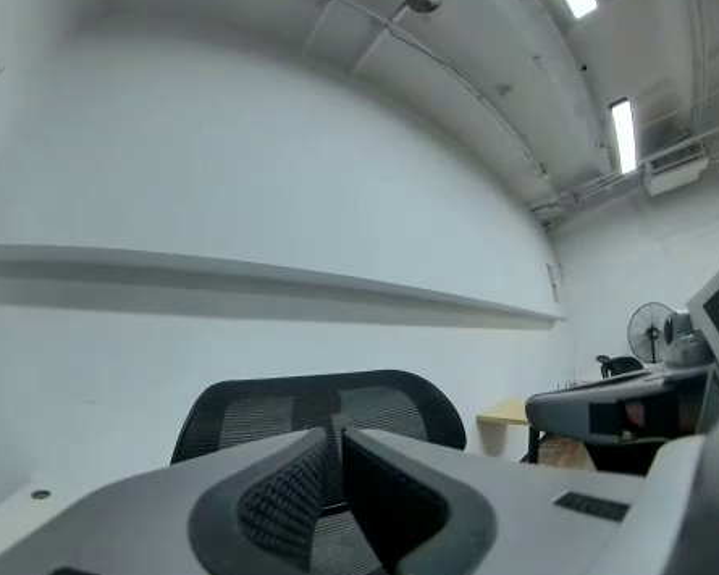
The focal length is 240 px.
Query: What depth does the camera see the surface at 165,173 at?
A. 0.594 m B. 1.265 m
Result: A
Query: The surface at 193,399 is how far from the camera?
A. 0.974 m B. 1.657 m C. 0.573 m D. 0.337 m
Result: C
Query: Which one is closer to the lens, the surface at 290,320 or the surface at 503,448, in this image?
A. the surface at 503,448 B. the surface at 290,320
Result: B
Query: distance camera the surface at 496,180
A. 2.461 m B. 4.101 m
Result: A
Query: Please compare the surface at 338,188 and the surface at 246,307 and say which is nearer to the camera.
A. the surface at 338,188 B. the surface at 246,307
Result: B
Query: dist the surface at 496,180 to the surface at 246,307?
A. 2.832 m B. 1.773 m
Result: A
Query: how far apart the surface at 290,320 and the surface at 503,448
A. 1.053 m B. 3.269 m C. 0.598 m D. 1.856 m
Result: D
